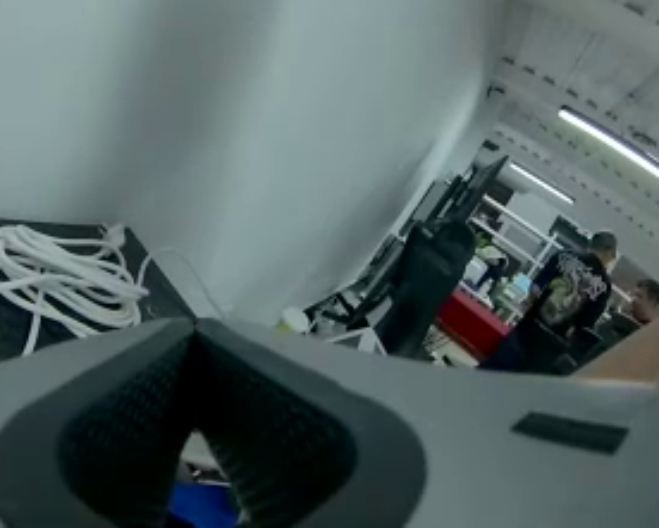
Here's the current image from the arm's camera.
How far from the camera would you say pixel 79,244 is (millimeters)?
575 mm
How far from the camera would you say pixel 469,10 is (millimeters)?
2120 mm
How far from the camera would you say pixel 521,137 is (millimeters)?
6130 mm
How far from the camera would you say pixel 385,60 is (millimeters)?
1442 mm
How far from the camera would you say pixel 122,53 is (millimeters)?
467 mm
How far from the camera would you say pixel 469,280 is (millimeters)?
5648 mm
